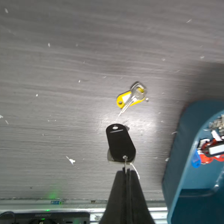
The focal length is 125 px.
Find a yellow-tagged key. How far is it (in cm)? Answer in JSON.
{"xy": [132, 97], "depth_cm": 20.1}
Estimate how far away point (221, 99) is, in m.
0.220
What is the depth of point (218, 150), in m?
0.240
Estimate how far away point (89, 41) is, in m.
0.172
